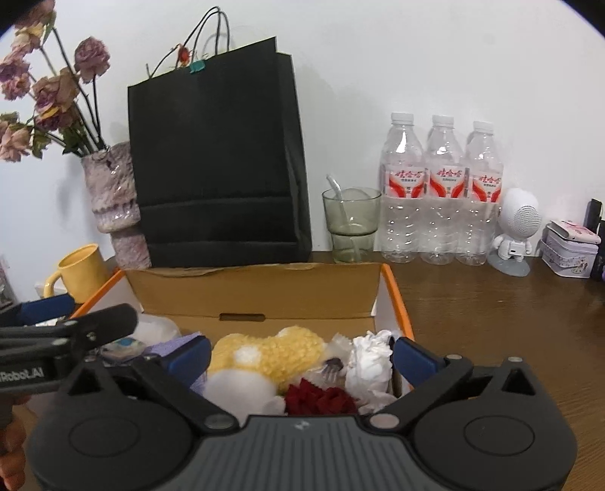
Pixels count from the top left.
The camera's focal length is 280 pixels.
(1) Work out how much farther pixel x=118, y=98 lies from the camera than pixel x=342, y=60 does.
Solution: around 69 mm
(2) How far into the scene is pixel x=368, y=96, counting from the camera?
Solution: around 349 mm
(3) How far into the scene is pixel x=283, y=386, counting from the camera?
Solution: around 191 mm
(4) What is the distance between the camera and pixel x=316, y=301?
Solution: around 307 mm
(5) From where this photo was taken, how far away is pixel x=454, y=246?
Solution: around 396 mm
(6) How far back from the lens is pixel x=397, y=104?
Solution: around 345 mm
